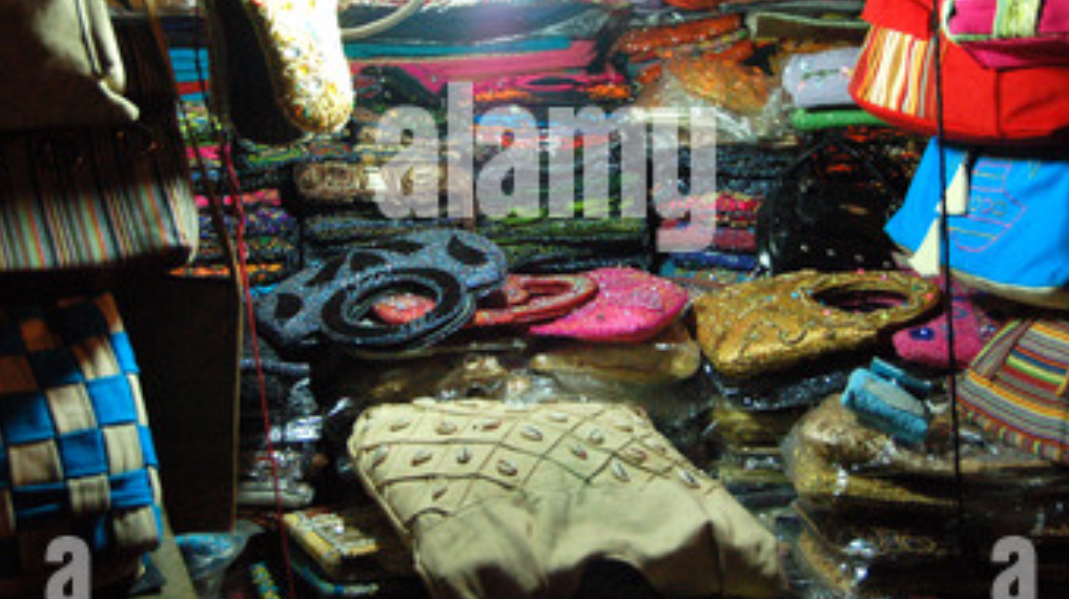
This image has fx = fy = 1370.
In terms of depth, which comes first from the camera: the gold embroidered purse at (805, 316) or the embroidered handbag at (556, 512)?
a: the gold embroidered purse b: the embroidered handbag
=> b
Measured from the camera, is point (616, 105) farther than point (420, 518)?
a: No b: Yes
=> b
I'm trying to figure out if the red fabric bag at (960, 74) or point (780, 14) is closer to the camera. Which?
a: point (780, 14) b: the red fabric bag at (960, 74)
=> b
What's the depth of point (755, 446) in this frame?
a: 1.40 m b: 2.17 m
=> a
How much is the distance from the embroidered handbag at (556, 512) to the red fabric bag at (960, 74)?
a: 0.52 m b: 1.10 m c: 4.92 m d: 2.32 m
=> a
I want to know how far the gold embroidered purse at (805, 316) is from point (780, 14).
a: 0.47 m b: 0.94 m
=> a
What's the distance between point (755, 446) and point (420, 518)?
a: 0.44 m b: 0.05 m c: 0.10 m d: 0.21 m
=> a
